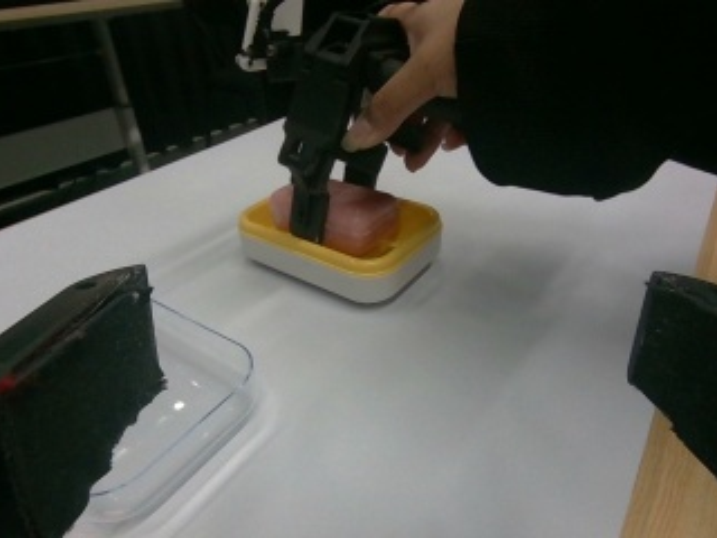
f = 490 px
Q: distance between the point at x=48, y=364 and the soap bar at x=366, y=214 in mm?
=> 258
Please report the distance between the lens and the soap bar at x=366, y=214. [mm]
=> 311
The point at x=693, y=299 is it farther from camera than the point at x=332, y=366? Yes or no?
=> no
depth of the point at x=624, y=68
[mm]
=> 205
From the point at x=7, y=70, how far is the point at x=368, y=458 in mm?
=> 2000
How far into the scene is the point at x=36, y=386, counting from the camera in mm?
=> 59
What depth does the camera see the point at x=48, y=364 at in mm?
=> 61
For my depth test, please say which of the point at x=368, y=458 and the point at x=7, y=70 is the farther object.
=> point at x=7, y=70
